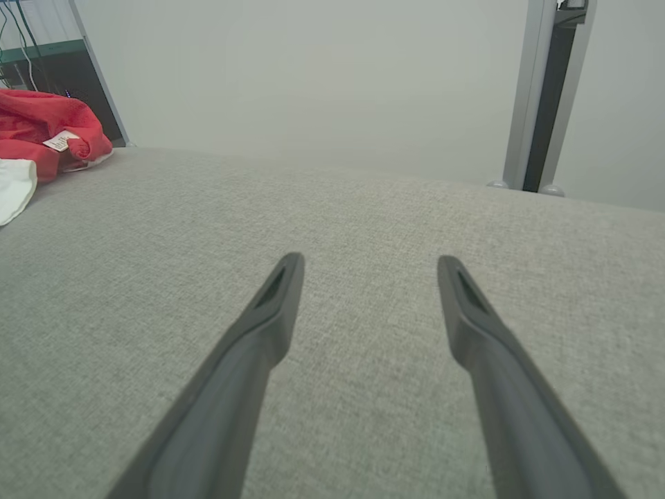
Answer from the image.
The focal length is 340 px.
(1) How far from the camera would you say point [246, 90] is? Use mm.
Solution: 784
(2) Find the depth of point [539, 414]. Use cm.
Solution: 5.5
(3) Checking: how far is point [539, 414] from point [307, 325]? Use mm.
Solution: 103
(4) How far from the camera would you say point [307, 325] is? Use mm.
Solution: 147
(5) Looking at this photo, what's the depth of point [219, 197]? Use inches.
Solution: 11.3
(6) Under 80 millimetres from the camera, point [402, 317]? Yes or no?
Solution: No.
